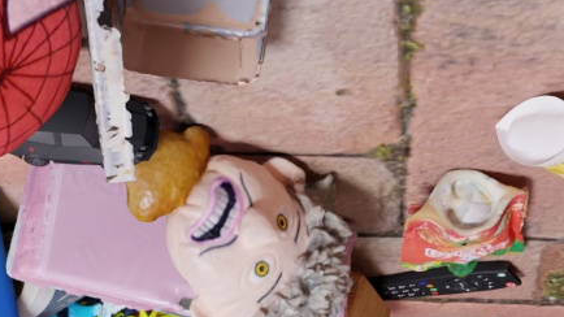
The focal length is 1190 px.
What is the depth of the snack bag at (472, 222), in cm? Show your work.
Opposite edges: (405, 222), (524, 222)
True size parallel to the image plane ≈ 7.9 cm
Size in pixels = 524 - 405 = 119 px
Depth = focal length × true size / size in pixels = 1190 × 7.9 / 119 = 79.0 cm
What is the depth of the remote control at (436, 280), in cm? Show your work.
Opposite edges: (374, 288), (517, 272)
True size parallel to the image plane ≈ 11.1 cm
Size in pixels = √((517 - 374)² + (288 - 272)²) = 144 px
Depth = focal length × true size / size in pixels = 1190 × 11.1 / 144 = 91.7 cm
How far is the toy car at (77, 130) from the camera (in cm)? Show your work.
Opposite edges: (14, 150), (155, 148)
True size parallel to the image plane ≈ 8.0 cm
Size in pixels = √((155 - 14)² + (150 - 148)²) = 141 px
Depth = focal length × true size / size in pixels = 1190 × 8.0 / 141 = 67.5 cm
